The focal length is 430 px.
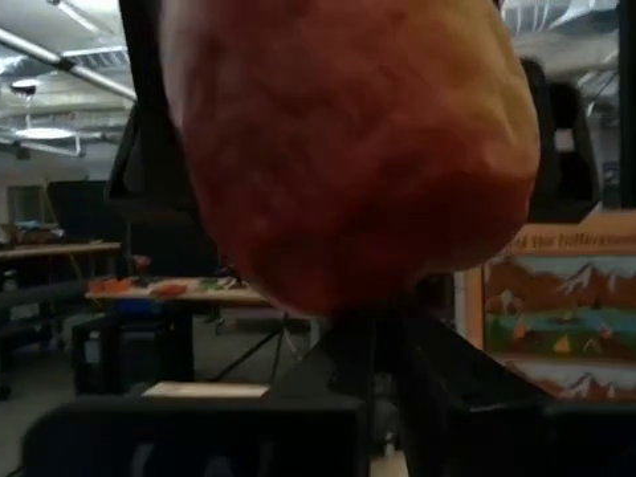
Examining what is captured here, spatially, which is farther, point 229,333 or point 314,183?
point 229,333

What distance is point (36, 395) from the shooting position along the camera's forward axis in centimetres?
299.0

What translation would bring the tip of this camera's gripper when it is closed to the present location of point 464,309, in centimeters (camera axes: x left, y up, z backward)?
(-14.4, -5.8, -35.5)

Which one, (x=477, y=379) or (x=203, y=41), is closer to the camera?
(x=477, y=379)

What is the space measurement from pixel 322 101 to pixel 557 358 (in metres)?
0.456

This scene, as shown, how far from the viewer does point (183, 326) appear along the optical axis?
3.049 meters

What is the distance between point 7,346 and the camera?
11.368 ft

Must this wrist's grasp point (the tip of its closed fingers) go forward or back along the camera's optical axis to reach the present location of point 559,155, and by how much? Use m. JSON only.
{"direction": "forward", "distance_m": 0.036}

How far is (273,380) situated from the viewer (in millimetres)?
3085

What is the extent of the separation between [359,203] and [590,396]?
46.7 cm

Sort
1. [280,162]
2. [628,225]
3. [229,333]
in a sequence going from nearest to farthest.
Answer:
[280,162], [628,225], [229,333]

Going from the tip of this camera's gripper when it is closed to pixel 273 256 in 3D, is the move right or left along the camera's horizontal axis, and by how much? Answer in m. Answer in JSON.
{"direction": "left", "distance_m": 0.027}

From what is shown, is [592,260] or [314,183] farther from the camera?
[592,260]

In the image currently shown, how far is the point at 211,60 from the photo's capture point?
0.082 metres

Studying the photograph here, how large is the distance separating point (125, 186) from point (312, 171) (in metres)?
0.107

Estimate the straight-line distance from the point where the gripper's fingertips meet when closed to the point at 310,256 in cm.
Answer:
3.4

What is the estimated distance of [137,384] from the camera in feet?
9.161

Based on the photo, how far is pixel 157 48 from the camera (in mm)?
122

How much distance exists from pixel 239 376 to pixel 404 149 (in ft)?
10.827

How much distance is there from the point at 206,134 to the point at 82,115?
18.749 ft

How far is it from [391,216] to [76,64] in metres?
5.206

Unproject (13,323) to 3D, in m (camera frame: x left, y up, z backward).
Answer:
(2.457, -0.694, -3.618)

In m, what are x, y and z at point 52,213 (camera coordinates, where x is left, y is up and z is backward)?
(2.587, 0.239, -4.354)

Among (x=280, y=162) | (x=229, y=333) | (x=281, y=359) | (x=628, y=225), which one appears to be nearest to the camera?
(x=280, y=162)

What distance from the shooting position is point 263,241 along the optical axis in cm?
8.8

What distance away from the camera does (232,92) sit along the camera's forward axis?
0.270 feet

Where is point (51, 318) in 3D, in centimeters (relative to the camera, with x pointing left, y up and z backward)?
(236.3, -71.3, -394.6)
